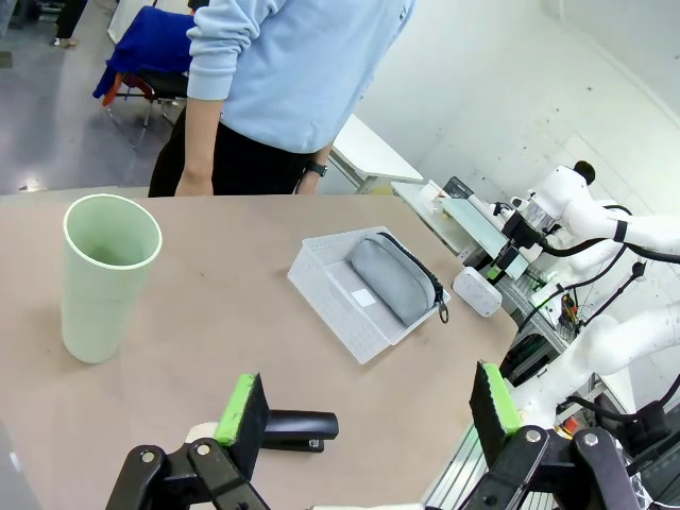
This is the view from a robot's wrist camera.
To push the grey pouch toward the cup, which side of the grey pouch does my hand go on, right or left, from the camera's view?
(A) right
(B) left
A
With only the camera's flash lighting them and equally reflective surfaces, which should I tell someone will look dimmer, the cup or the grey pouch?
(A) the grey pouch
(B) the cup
A
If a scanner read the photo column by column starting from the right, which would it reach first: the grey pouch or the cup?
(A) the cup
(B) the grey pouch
B
